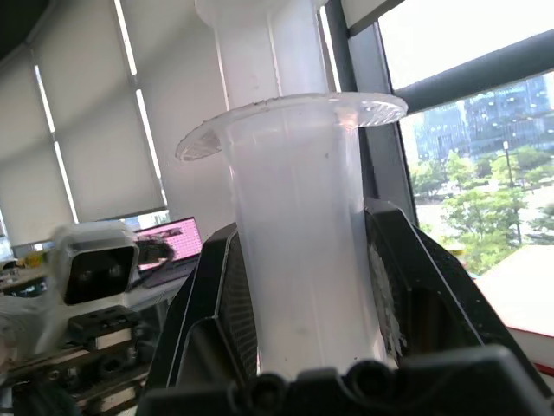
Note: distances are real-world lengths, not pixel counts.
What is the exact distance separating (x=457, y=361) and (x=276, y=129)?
55mm

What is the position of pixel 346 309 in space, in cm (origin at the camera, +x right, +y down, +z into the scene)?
(1.8, 2.5, 8.3)

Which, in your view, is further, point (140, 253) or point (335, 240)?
point (140, 253)

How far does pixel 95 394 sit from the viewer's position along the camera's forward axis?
0.180 m

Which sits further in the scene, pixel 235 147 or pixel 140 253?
pixel 140 253

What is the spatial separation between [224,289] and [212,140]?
0.126ft

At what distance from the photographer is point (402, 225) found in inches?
3.06

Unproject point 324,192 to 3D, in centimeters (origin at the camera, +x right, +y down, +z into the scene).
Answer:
(1.2, -0.3, 7.8)

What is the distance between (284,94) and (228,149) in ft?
0.061

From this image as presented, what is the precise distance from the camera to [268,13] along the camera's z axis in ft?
0.263

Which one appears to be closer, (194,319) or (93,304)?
(194,319)

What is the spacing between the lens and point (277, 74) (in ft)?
0.267

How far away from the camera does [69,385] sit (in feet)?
0.584

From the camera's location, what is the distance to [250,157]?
8.0 centimetres

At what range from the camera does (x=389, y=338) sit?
0.259 ft

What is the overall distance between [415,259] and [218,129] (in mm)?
52

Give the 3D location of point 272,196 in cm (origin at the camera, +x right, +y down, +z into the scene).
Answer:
(0.0, -0.3, 7.9)

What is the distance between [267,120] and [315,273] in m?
0.036

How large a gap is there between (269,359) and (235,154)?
0.172 ft

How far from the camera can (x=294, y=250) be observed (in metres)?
0.079

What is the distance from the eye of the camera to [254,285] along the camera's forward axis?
0.284 ft
